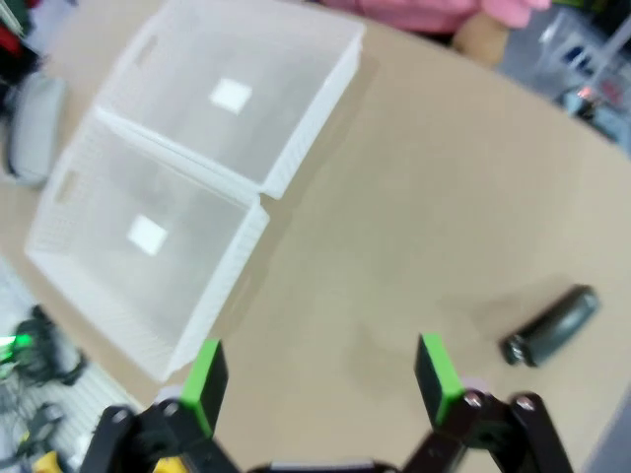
true distance the spot at (596, 101) to the spot at (534, 71) (centimeters) = 61.1
3D distance between the spot at (32, 395) and the spot at (358, 58) (centimeters) = 92.2
the spot at (596, 101) z distance from camera (centimeters) = 77.1
